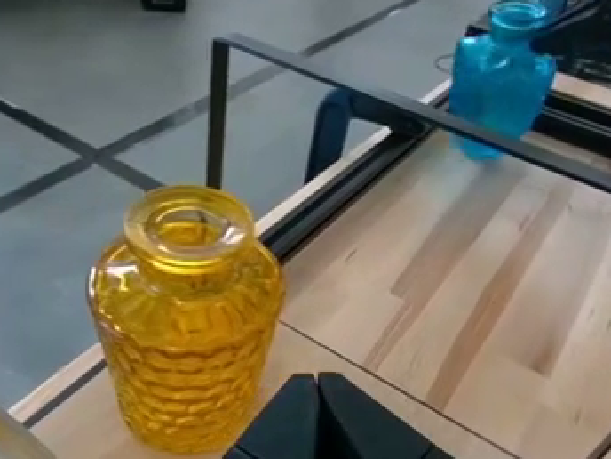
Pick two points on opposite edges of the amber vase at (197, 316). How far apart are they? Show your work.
Real span ~ 6.9 cm
Opposite edges: (102, 345), (284, 291)
Span in pixels = sqrt((284 - 102)**2 + (345 - 291)**2) = 190 px
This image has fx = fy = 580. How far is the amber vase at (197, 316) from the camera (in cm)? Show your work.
Depth = focal length * real span / span in pixels = 580 * 6.9 / 190 = 21.1 cm
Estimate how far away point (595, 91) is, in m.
0.66
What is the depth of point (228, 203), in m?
0.21
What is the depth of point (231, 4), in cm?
341.2
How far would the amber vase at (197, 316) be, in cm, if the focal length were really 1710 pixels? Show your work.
Depth = focal length * real span / span in pixels = 1710 * 6.9 / 190 = 62.1 cm
